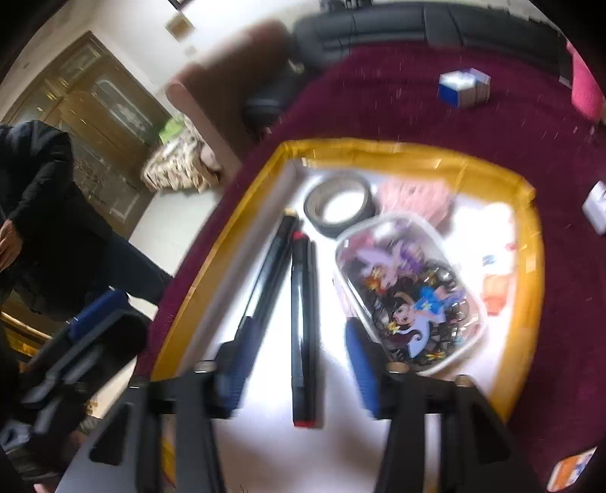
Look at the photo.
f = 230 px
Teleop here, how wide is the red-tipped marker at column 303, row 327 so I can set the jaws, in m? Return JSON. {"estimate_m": 0.019}
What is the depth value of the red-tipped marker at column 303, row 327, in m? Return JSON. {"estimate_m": 0.152}
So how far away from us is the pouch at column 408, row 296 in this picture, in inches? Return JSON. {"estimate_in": 4.4}
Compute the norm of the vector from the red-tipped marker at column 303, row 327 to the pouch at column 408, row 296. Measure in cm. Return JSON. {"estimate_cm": 7.3}
